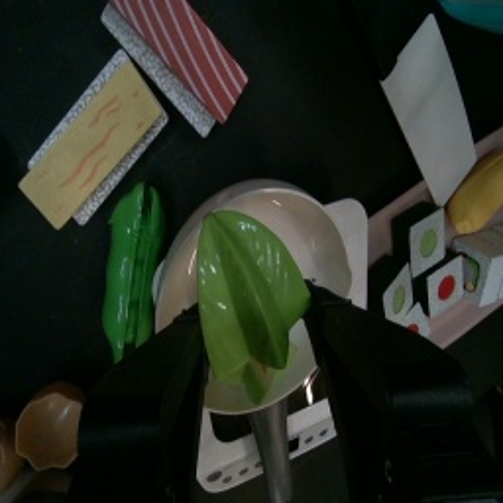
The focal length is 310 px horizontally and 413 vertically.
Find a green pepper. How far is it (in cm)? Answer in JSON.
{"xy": [138, 223], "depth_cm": 18.0}
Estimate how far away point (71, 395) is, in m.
0.20
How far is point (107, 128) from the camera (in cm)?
15.9
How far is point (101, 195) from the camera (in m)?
0.18
